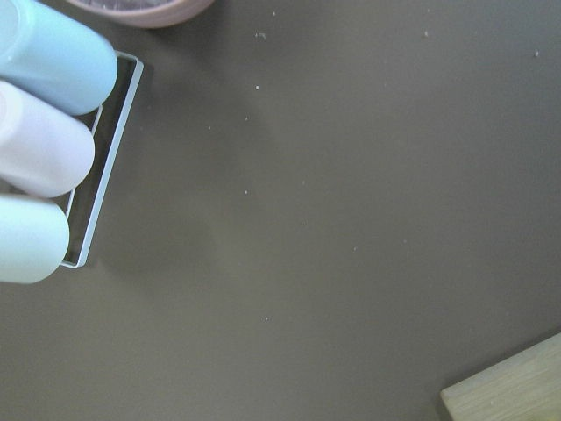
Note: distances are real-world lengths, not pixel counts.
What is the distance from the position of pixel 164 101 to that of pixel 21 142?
17.0 cm

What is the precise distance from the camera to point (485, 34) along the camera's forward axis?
1.358ft

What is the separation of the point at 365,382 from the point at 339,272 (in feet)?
0.380

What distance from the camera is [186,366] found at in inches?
16.64

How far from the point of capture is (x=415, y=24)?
416 mm

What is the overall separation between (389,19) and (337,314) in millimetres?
307

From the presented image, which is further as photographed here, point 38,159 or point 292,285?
point 292,285

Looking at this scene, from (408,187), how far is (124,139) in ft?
0.976

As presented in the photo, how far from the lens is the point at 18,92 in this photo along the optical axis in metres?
0.276

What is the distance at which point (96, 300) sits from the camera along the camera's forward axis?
16.76 inches

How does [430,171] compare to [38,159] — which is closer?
[38,159]

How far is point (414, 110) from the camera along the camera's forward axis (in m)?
0.416

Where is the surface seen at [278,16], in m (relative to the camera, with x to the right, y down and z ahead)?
(-0.003, -0.203, 0.421)

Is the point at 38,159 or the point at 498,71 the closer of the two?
the point at 38,159

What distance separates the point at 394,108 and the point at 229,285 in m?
0.248

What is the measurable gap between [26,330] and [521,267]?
517 mm

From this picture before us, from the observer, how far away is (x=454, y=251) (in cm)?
41.5

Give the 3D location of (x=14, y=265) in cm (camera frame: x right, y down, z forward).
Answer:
(-20.1, 4.0, 30.7)

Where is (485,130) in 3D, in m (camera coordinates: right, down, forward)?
(0.207, -0.084, 0.414)

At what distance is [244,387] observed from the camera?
1.381 ft

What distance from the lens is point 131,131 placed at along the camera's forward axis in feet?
1.393
